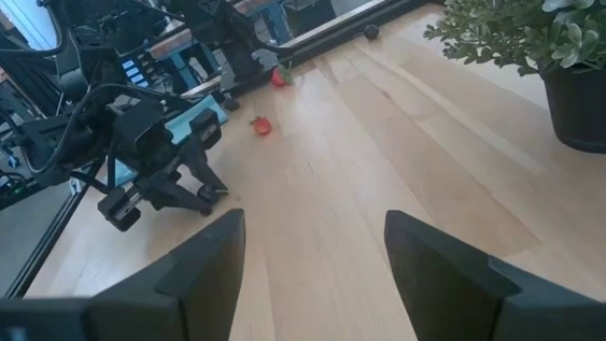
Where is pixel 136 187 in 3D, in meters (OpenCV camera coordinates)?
(-0.186, 0.019, 0.378)

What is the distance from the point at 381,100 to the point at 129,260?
357 millimetres

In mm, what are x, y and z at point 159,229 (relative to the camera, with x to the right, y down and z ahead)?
(-174, 72, 412)

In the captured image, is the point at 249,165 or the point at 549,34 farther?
the point at 249,165

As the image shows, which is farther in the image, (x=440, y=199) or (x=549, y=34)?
(x=440, y=199)

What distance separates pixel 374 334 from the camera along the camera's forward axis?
0.716 feet

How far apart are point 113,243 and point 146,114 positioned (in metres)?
0.175

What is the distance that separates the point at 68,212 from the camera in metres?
0.548

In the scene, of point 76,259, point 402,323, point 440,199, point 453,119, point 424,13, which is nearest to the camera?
point 402,323

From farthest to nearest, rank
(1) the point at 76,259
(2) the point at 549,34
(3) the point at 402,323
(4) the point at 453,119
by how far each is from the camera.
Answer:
(1) the point at 76,259 → (4) the point at 453,119 → (3) the point at 402,323 → (2) the point at 549,34

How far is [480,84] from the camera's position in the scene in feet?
1.266

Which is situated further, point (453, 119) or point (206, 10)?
point (206, 10)

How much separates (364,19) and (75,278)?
634 millimetres

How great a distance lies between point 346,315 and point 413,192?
0.122 m

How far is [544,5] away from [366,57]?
1.326ft

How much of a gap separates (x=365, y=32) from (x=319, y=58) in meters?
0.095

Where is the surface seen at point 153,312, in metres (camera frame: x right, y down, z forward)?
(-0.022, 0.021, 0.049)

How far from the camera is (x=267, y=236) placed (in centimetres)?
32.8

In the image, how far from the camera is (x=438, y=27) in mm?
240

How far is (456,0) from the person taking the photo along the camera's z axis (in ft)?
0.769

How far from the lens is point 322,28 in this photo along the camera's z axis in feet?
2.466

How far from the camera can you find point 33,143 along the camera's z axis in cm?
35.8

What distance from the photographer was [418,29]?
576mm
